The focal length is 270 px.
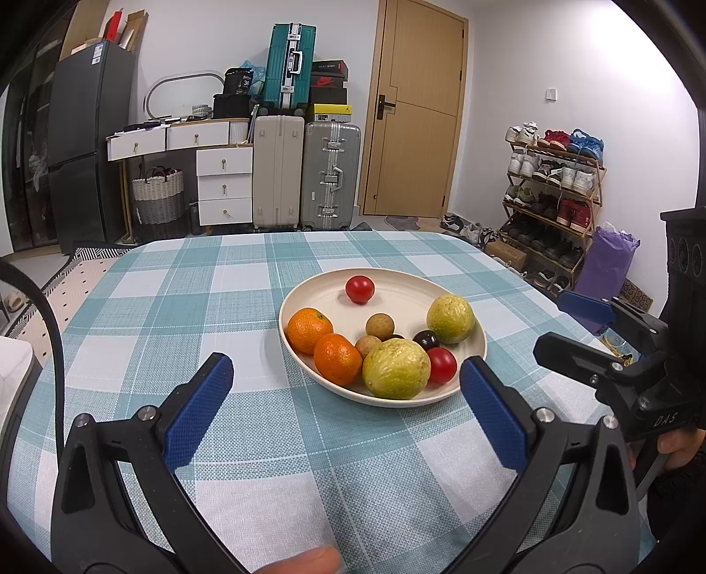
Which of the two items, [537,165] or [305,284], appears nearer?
[305,284]

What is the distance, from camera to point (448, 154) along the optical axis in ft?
8.38

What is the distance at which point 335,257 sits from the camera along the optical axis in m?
0.49

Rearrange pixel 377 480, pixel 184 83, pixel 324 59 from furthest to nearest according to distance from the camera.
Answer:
pixel 324 59 → pixel 184 83 → pixel 377 480

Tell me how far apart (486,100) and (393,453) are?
3048 mm

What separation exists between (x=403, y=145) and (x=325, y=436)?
269.0cm

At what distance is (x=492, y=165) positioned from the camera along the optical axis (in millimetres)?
2187

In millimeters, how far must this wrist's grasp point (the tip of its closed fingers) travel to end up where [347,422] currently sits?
113

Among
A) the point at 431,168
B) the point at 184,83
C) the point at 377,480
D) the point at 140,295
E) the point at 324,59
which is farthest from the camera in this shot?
the point at 431,168

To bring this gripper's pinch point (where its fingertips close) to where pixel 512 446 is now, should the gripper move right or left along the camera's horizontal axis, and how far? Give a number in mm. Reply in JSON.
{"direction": "right", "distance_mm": 44}

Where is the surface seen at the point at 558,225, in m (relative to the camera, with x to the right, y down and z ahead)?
(1.438, -0.344, 1.388)

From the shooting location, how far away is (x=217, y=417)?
0.19m

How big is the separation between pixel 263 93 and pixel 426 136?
164.5cm

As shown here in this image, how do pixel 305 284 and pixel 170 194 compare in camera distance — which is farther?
pixel 170 194

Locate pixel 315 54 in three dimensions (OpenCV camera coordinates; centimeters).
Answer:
(-25.7, -191.4, 173.8)

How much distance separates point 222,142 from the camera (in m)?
1.50

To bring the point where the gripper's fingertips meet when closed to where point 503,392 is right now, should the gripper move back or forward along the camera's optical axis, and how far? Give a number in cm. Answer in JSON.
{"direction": "back", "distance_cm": 6.5}

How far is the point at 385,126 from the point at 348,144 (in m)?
0.81

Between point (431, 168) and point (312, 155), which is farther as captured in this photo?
point (431, 168)

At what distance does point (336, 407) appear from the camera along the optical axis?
216mm

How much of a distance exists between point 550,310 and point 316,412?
1.479 ft

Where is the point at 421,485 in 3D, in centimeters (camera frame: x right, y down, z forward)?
(5.6, 15.4, 15.1)

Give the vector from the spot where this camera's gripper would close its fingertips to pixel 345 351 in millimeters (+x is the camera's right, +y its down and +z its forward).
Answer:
(0, 27, 88)

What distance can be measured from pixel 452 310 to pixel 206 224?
195.6 cm

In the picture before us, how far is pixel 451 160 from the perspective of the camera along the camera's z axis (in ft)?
8.52

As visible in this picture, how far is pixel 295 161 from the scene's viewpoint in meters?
1.73

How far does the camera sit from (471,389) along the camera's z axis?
0.08 meters
